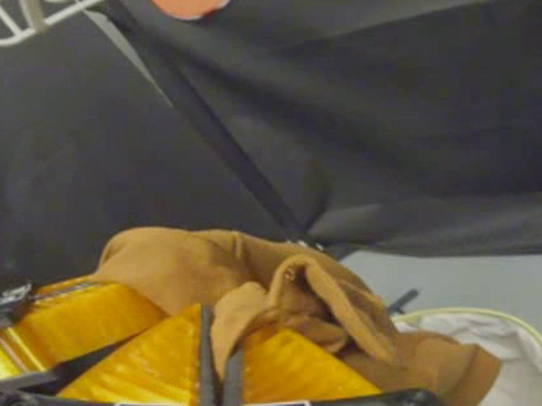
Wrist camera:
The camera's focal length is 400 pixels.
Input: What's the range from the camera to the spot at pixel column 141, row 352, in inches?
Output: 4.2
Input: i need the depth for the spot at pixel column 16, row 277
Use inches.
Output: 43.1
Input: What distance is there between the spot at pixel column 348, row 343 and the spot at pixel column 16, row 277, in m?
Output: 1.320
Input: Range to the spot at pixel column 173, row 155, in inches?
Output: 38.5
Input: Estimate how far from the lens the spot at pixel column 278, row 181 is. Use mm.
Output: 1047
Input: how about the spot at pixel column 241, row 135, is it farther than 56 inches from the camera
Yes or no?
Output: no
